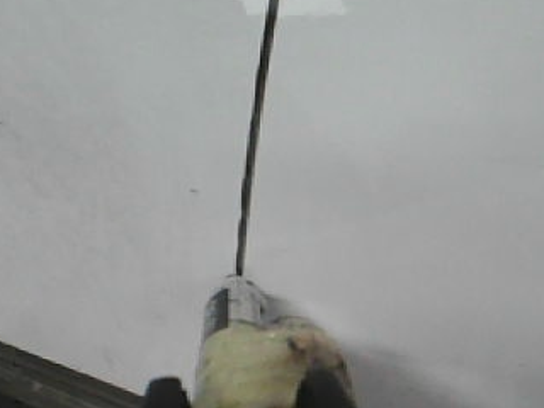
What depth would a depth sensor at the camera report for point 221,356 (centimeters)? Round it. Reply in plain English.
The camera is separated from point 221,356 by 12 cm.
What's the distance to point 148,26 from the camera position (centimeters)? Round it. Reply in plain English.
The depth at point 148,26 is 21 cm.
What distance is point 167,26 from the camera at (centimeters)? Round it. Reply in plain English.
In camera coordinates, point 167,26 has a depth of 21 cm.
Camera-to-point 170,28 range (centimeters)? Round it. Reply in plain English.
The z-distance from the camera to point 170,28 is 21 cm.
is point 14,362 further away than 22 cm from cam
Yes.
